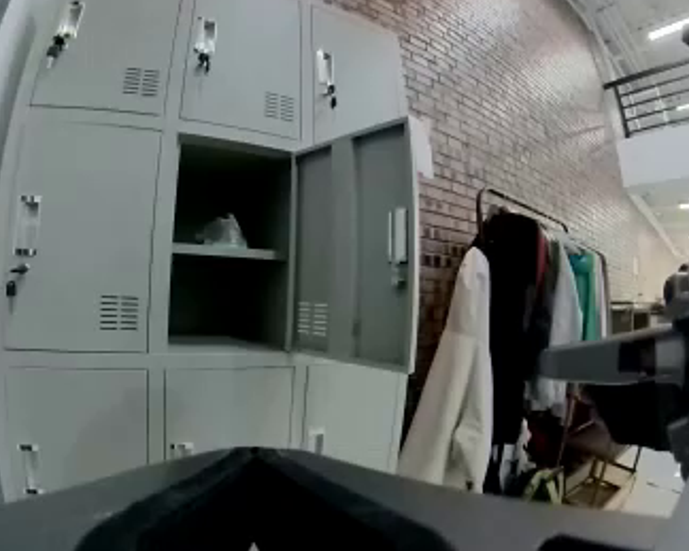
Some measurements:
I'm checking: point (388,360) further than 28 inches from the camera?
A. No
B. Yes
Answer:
A
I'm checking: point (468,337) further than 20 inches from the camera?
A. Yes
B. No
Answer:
A
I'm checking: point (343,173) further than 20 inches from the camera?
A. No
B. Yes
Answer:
B
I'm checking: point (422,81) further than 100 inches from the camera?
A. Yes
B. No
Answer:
B
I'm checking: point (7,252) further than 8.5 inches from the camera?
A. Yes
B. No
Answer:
A
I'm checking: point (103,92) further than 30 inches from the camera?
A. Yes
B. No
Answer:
B
